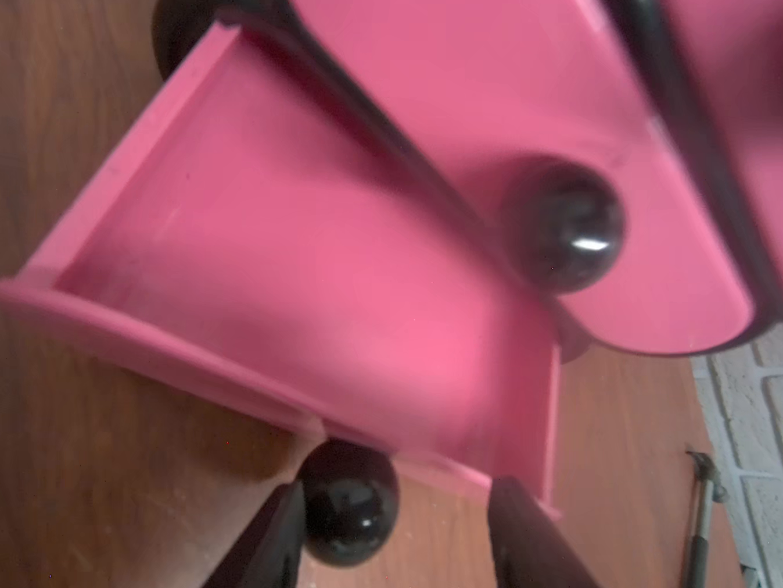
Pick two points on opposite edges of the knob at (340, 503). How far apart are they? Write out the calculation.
True size ≈ 2.3 cm
Edge pixels: (305, 507), (400, 497)
Size in the image = √((400 − 305)² + (507 − 497)²) = 96 px
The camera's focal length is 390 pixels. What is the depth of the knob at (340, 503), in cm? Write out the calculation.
Depth = focal length × true size / size in the image = 390 × 2.3 / 96 = 9.3 cm
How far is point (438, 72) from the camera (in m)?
0.08
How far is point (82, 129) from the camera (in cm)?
10.8
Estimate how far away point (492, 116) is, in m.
0.09
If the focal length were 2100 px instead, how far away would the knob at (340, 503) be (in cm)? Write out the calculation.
Depth = focal length × true size / size in the image = 2100 × 2.3 / 96 = 50.3 cm
